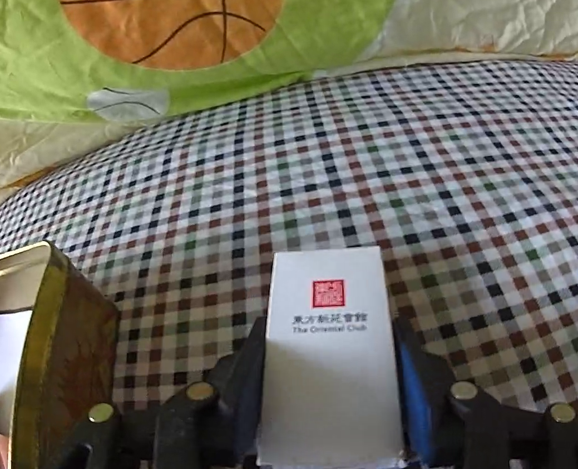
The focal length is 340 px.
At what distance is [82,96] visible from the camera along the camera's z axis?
21.6cm

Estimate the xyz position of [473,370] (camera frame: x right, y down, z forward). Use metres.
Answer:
(0.067, 0.050, 0.104)

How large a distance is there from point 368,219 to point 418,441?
0.366 feet

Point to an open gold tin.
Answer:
(40,362)

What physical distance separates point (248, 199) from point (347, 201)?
55 millimetres

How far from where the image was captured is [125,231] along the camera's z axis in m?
0.195

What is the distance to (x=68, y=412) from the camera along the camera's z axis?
0.315 feet

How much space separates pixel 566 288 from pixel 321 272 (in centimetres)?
11.1

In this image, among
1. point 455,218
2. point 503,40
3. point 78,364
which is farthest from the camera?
point 503,40

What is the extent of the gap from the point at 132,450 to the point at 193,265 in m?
0.107

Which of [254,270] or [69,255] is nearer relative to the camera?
[254,270]

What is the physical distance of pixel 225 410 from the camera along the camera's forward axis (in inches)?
2.83

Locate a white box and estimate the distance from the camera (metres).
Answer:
(330, 362), 0.094 metres

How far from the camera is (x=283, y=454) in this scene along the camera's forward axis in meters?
0.078

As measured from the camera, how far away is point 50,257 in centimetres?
11.5

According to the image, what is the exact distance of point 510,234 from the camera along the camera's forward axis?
0.138 m

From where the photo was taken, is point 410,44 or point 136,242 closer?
point 136,242

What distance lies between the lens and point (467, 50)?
24.6cm

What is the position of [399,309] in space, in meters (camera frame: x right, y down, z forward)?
(0.044, 0.030, 0.128)

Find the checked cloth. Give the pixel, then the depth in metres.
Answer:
[396,173], 0.180 metres
